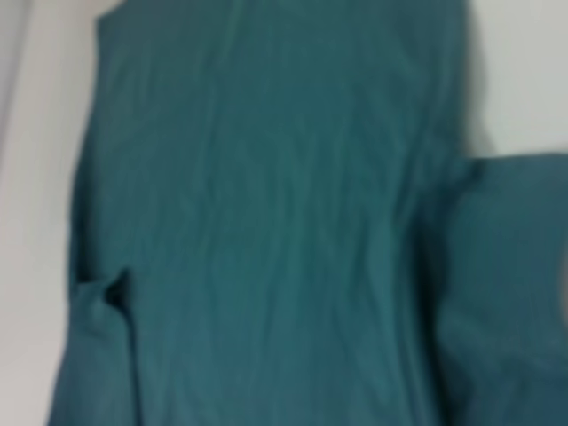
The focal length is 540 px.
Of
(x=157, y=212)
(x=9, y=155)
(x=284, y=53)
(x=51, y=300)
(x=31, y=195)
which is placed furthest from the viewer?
(x=9, y=155)

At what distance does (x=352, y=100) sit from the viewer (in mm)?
384

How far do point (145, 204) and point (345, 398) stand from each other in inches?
12.66

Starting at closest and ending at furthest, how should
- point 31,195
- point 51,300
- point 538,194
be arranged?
point 538,194 → point 51,300 → point 31,195

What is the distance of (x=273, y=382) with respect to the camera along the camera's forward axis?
14.54 inches

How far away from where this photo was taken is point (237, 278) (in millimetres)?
427

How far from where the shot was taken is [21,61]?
3.518 ft

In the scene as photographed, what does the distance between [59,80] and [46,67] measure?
0.294 ft

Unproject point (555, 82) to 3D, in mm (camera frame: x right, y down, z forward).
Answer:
(140, -69, 286)

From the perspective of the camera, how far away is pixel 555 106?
283 millimetres

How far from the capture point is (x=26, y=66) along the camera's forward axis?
1.04 m

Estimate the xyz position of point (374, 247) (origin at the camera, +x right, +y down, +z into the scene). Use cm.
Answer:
(5.2, 2.0, 33.1)

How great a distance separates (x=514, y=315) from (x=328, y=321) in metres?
0.12

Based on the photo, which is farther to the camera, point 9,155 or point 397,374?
point 9,155

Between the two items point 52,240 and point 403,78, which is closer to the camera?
point 403,78

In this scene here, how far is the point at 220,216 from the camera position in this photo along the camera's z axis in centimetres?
46.5

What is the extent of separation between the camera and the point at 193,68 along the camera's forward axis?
56.8 centimetres

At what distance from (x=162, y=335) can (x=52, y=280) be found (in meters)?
0.28

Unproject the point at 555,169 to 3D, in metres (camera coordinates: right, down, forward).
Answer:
(0.134, -0.023, 0.274)

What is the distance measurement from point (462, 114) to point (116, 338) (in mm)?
384

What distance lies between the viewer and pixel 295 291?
378mm

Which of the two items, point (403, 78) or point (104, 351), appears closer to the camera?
point (403, 78)

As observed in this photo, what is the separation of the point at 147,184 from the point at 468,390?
0.40 meters
